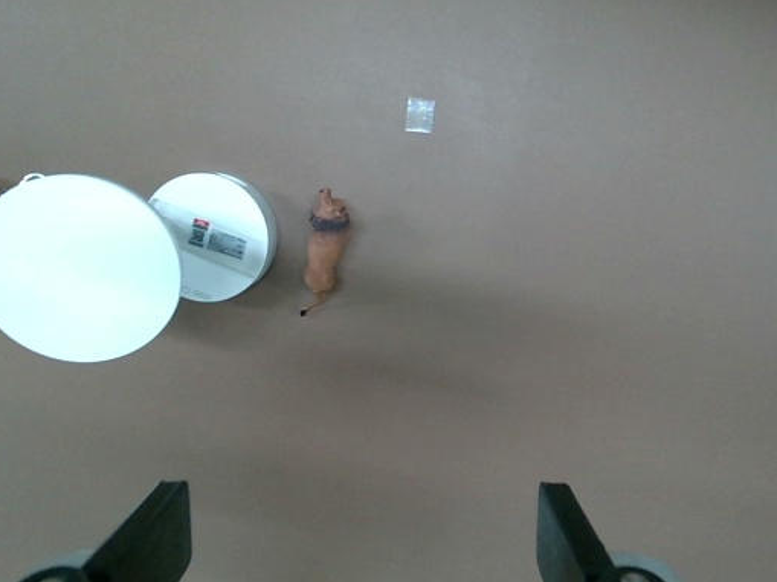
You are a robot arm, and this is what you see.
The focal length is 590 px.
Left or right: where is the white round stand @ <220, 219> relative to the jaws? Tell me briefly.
The answer is left.

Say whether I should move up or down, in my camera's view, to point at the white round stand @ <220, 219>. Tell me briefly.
In the picture, up.

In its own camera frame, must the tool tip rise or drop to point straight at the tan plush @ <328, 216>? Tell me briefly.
Needs to go up.

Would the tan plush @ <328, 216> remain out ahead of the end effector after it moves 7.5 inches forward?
Yes.

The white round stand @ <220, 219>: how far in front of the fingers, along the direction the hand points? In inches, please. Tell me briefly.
14.8 inches more.

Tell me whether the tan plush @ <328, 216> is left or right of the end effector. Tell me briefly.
Left for the tan plush @ <328, 216>.

